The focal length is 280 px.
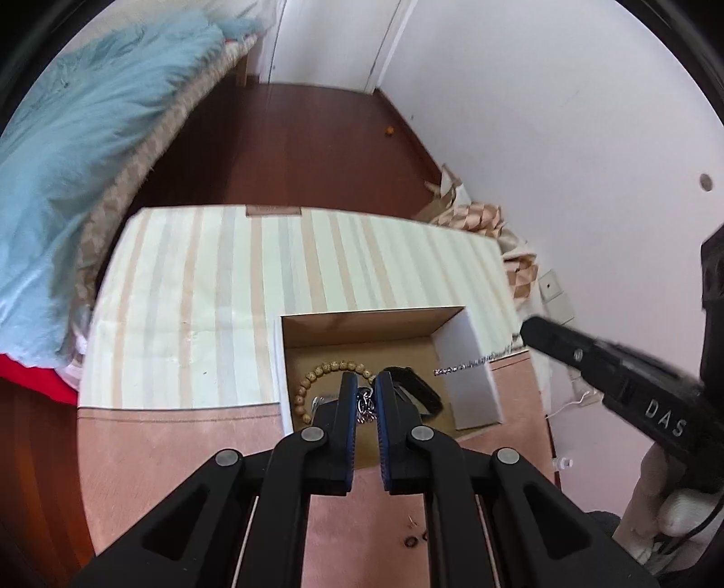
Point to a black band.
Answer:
(416, 385)

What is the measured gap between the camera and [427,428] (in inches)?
3.16

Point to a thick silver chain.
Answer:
[364,405]

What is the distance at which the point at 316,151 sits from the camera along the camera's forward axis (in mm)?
1178

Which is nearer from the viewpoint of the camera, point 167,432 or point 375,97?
point 167,432

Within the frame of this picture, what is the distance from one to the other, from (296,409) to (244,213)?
24.9 centimetres

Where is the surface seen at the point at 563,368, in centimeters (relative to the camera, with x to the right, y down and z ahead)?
(62.8, 19.4, 69.5)

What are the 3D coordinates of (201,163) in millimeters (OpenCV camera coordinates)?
(-707, -624, 942)

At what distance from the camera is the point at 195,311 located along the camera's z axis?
0.811 feet

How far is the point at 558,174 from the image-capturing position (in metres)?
0.651

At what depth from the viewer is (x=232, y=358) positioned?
0.240 metres

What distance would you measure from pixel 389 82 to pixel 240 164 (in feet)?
4.801

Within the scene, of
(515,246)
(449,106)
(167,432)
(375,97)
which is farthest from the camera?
(375,97)

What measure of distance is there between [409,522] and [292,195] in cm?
106.2

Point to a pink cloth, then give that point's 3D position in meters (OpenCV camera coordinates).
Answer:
(181, 452), at (-0.162, 0.130, 0.182)

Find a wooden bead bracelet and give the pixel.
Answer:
(312, 378)

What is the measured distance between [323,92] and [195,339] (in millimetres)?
2164

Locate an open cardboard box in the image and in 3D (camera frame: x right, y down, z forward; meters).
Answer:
(469,395), at (0.105, 0.088, 0.252)

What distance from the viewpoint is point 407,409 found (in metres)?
0.093

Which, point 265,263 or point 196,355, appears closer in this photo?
point 196,355

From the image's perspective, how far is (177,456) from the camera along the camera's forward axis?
179 mm

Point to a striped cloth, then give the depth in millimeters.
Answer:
(217, 281), 270 millimeters

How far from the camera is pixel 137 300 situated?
8.99 inches
